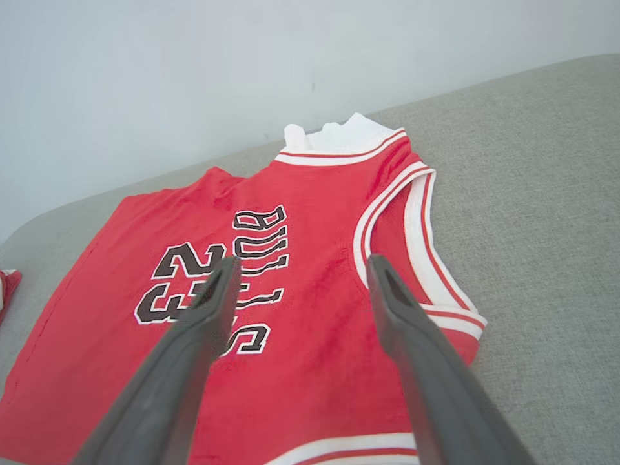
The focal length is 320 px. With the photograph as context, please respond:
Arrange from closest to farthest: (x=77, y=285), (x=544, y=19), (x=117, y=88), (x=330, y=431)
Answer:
(x=330, y=431) < (x=77, y=285) < (x=544, y=19) < (x=117, y=88)

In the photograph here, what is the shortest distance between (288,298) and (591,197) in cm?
24.5

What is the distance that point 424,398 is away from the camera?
6.6 centimetres

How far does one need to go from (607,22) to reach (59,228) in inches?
35.03

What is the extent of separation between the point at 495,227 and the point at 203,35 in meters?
0.50

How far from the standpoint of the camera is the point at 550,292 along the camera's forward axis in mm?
202

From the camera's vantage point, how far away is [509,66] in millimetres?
498

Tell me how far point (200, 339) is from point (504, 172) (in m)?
0.29

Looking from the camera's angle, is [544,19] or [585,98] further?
[544,19]

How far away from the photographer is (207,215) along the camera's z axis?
1.173ft

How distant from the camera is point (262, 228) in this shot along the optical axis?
310 millimetres

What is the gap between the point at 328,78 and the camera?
52.9 cm

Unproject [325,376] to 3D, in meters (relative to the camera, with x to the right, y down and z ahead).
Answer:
(0.010, 0.095, 0.209)

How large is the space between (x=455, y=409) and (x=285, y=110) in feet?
1.90

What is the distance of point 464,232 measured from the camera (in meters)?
0.24

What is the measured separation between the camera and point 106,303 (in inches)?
12.61

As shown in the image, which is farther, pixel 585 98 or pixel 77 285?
pixel 77 285

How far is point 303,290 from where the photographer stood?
24.6 cm

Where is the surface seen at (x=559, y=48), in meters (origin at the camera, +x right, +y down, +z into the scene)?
(0.391, -0.288, 0.473)

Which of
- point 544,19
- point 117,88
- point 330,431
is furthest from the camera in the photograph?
point 117,88

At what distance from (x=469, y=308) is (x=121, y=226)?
1.324 ft

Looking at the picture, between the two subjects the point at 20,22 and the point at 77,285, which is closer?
the point at 77,285

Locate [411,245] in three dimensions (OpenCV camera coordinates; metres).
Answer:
(0.080, 0.010, 0.250)
